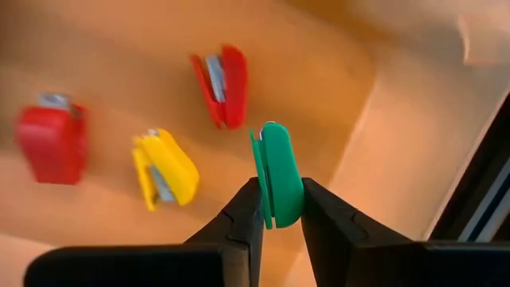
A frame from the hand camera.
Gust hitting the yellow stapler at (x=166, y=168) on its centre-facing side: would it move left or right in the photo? left
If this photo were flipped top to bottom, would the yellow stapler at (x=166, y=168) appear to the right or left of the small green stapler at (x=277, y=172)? left
